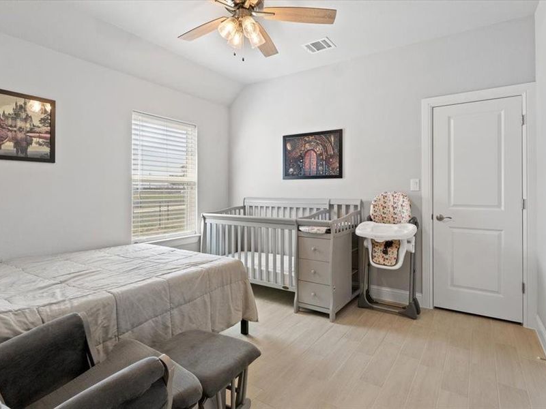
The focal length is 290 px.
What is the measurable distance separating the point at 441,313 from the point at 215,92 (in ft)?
12.2

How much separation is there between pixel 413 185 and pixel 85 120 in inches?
128

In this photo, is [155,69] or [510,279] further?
[155,69]

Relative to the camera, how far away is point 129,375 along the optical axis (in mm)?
931

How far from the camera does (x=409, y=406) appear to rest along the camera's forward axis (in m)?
1.56

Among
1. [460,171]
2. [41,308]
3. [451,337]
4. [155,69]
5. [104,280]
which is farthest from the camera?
[155,69]

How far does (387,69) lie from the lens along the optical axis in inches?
121

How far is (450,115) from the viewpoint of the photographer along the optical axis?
2.74m

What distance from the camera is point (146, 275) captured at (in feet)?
6.32

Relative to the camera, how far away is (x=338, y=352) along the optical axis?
211cm

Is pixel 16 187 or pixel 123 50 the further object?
pixel 123 50

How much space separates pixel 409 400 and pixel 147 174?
3185mm

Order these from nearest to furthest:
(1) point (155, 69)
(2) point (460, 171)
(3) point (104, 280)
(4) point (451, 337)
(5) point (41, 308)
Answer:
1. (5) point (41, 308)
2. (3) point (104, 280)
3. (4) point (451, 337)
4. (2) point (460, 171)
5. (1) point (155, 69)

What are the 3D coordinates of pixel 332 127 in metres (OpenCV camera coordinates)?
(0.71, -0.91, 3.42)

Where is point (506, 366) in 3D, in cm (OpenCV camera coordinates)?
(155, 107, 189)

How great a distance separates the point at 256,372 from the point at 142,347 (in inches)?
33.4

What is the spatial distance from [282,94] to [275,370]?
3.16 metres

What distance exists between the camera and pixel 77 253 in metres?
2.56

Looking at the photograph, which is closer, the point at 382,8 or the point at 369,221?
the point at 382,8

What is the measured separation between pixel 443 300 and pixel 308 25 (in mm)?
2892

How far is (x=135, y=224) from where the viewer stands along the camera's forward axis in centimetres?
330

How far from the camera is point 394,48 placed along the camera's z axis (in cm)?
300

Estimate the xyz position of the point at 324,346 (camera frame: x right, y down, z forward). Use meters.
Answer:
(0.39, 1.07, 2.20)
